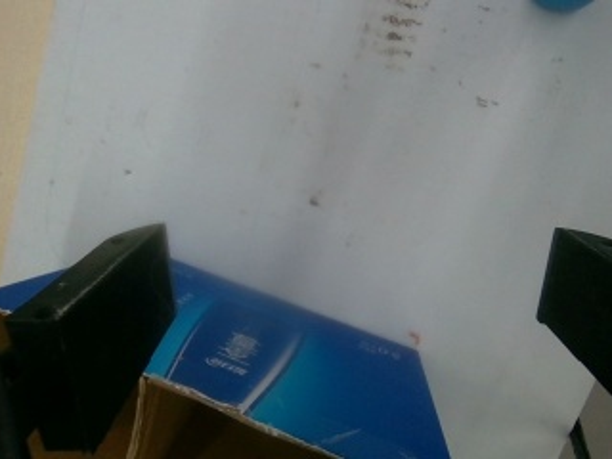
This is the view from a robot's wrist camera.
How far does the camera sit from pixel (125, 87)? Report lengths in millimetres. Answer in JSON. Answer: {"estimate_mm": 333}
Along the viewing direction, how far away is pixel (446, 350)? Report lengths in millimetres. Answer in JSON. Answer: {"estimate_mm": 329}
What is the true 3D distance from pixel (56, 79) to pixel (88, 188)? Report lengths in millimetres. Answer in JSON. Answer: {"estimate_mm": 91}
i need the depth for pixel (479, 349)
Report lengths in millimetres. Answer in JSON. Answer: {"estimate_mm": 326}
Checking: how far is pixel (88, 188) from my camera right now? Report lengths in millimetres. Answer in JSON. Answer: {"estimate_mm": 348}
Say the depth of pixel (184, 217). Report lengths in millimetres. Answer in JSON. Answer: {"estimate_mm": 341}
